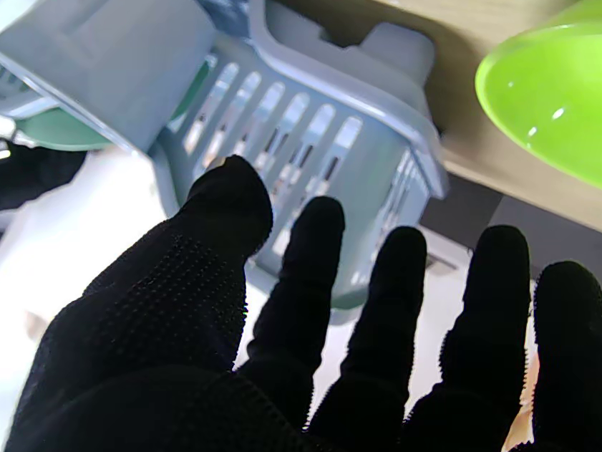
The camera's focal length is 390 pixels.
Report the point-to-point distance between pixel <309, 165> and pixel <294, 38>. Answer in cm. Leave out the unit.
Answer:
8.8
camera to pixel <514, 266> distance pls
Answer in cm. Leave out the unit.
Answer:
12.2
What's the z-distance of pixel <588, 104> from the camera in cm? Leave out the unit.
Answer:
18.1
Tell me the distance from the camera to pixel <294, 38>. Answer in cm. Leave out the unit.
Answer:
26.3
Given pixel <442, 133> and pixel <309, 165>, return the one closer to the camera.
Answer:
pixel <309, 165>
Is it more than 3.1 centimetres from the camera to pixel <220, 322>?
Answer:
Yes.
Please compute the straight-line distance between pixel <442, 133> and pixel <514, 266>. Answer in cm. Leave out the unit.
Answer:
33.5
